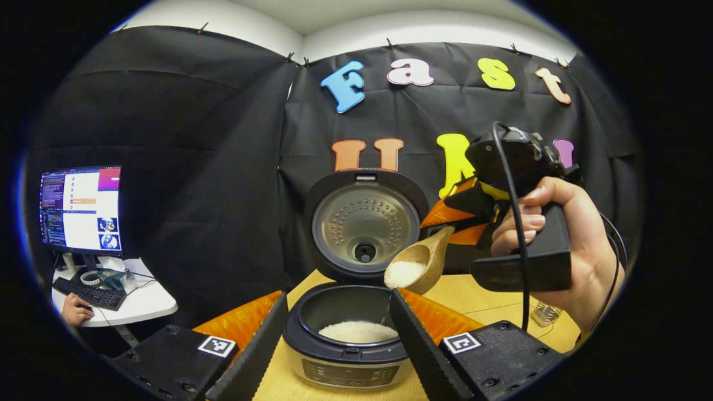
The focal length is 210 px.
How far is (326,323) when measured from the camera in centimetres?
31.0

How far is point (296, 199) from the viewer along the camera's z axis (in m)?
0.878

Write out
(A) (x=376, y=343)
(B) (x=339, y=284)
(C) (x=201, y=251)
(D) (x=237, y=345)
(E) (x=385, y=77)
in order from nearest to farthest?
1. (D) (x=237, y=345)
2. (A) (x=376, y=343)
3. (B) (x=339, y=284)
4. (C) (x=201, y=251)
5. (E) (x=385, y=77)

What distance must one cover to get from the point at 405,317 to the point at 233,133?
925 mm

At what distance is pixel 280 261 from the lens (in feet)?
2.926

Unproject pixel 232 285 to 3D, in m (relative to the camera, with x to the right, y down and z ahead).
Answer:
(-0.529, 0.418, 0.705)

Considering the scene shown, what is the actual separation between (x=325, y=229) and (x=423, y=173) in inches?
20.53

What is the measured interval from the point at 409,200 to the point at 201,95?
0.892 meters

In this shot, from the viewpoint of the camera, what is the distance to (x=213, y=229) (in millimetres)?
671

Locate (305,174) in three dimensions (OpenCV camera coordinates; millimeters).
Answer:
(-213, -127, 856)

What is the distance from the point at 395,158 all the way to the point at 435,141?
0.177 m

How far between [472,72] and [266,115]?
3.229ft

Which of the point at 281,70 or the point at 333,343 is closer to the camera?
the point at 333,343

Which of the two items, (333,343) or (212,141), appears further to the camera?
(212,141)

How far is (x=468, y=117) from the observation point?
0.667m

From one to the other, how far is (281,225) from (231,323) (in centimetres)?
86.5

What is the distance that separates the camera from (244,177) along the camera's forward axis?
780mm

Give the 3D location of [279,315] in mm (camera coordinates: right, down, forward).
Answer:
(-48, 84, 107)

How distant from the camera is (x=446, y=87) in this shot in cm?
69.8

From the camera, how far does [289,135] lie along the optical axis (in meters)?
0.905

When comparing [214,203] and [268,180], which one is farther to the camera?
[268,180]

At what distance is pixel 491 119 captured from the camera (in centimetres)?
63.1

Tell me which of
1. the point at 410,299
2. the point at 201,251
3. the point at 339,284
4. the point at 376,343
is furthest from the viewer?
the point at 201,251
